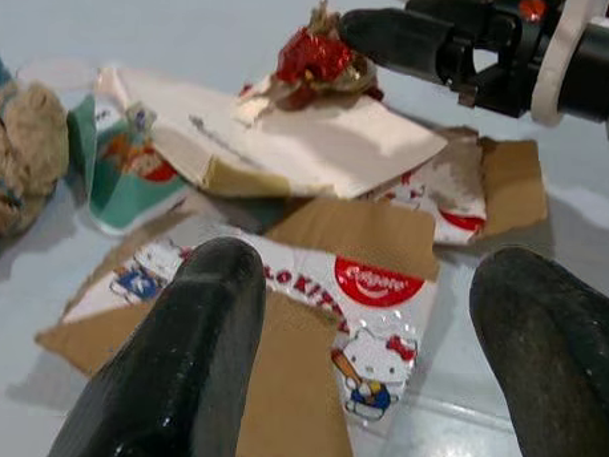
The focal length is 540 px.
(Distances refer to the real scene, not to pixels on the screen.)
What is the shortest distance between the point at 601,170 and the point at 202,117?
0.248 meters

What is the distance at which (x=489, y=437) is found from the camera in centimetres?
17.5

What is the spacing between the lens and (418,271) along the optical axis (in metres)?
0.203

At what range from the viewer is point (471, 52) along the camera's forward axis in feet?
0.818

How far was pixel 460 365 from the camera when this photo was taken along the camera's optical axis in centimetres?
19.8

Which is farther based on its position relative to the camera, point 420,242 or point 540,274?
point 420,242

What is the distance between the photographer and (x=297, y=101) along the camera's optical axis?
310 mm

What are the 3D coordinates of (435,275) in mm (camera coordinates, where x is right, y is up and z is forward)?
(49, -18, 201)

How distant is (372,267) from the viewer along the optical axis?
0.207 m

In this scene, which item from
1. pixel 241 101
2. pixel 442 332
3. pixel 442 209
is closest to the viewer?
pixel 442 332

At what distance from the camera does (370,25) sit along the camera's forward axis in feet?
0.901

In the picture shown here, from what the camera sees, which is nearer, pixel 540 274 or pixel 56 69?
pixel 540 274

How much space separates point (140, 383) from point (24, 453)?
0.394 feet

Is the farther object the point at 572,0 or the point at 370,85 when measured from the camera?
the point at 370,85

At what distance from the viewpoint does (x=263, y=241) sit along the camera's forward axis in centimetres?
22.3

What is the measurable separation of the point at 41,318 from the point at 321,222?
0.111m

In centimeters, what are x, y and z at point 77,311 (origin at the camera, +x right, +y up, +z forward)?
(-7.5, -2.7, 18.1)

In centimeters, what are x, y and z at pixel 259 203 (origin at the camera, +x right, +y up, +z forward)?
(-2.0, 1.1, 24.8)

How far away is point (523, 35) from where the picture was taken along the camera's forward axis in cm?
22.9

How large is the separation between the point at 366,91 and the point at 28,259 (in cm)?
20.2

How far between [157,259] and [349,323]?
7.6 centimetres

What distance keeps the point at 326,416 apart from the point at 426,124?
0.234 m

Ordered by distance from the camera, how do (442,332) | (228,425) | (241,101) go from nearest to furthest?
(228,425) → (442,332) → (241,101)
